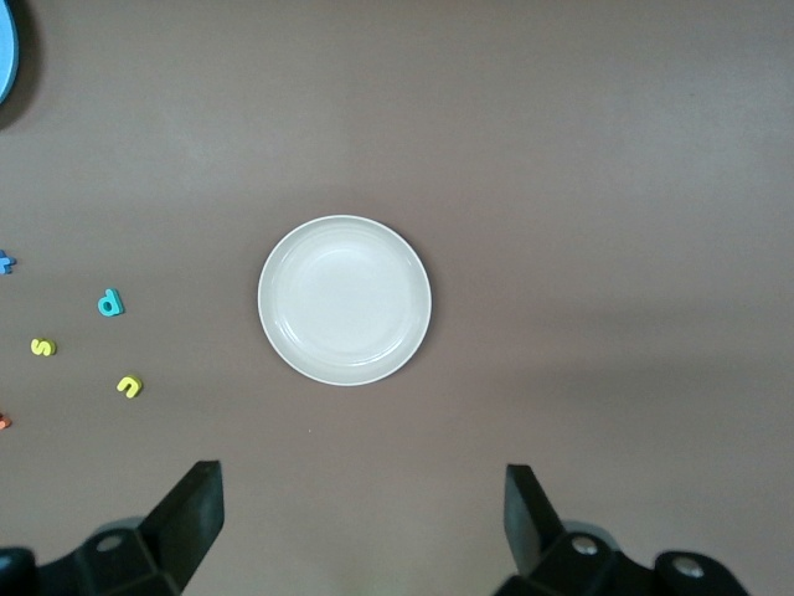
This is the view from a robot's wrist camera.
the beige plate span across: 20.1 centimetres.
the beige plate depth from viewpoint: 56.6 centimetres.
